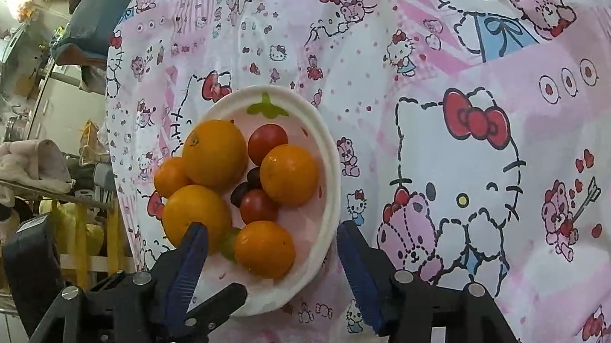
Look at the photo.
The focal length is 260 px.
Compared with 0.095 m, is the orange at pixel 288,171 narrower?
Yep

How do I get the tomato at pixel 267,136 to the location of the orange at pixel 288,171? Answer in camera directions: left/right, up/down, forward/back.
Right 0.015 m / down 0.026 m / back 0.030 m

